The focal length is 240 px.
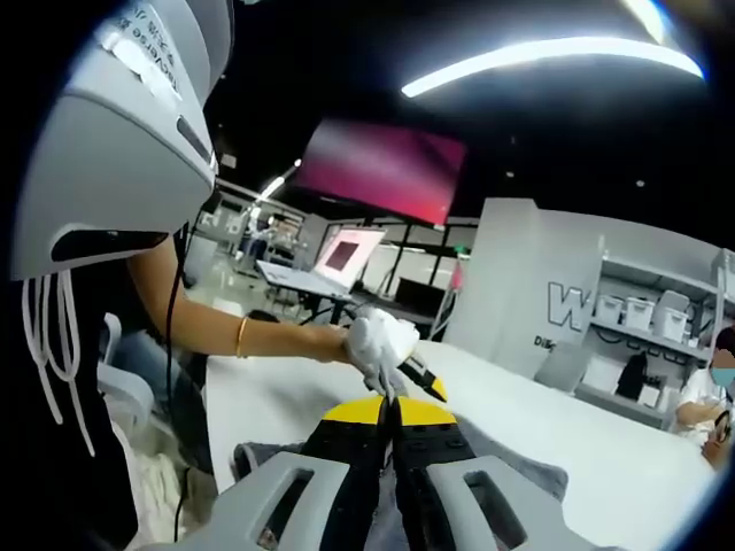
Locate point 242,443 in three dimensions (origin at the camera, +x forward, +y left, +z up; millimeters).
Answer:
(155, 121, -138)

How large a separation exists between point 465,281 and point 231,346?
2.948m

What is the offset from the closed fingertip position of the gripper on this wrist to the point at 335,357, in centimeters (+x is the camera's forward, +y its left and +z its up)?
(17.3, 6.9, -3.7)

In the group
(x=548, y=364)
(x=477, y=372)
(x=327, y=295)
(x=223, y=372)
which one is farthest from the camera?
(x=548, y=364)

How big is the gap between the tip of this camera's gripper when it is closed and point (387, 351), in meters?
0.124

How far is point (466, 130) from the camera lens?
2172 mm

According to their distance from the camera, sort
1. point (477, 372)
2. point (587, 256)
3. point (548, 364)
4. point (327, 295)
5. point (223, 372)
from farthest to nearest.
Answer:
1. point (587, 256)
2. point (548, 364)
3. point (477, 372)
4. point (327, 295)
5. point (223, 372)

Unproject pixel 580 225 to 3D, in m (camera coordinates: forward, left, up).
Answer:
(2.061, -2.339, 0.711)

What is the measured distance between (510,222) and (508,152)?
90.0 cm

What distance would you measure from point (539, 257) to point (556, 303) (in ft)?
1.891

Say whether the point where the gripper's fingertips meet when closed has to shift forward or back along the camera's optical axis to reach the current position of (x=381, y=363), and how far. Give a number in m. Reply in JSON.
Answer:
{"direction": "forward", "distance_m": 0.131}

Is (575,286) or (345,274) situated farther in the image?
(575,286)

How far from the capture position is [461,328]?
110.96 inches

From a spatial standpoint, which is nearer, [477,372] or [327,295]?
[327,295]

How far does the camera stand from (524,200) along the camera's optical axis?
8.552 feet

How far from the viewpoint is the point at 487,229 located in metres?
2.891

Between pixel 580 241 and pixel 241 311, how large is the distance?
3080mm

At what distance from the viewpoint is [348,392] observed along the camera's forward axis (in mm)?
380

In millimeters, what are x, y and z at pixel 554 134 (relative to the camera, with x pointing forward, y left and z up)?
(1621, -1757, 1534)

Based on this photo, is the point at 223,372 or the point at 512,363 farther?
the point at 512,363

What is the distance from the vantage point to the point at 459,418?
392mm

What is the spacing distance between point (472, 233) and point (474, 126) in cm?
184.5

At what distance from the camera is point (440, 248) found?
157.71 inches

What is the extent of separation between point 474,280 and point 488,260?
1.034 feet

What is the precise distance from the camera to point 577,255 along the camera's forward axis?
204.6 cm

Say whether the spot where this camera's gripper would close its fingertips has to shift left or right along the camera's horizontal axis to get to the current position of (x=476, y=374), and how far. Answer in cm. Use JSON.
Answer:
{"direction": "right", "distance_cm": 33.5}

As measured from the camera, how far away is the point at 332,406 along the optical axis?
31.5 cm
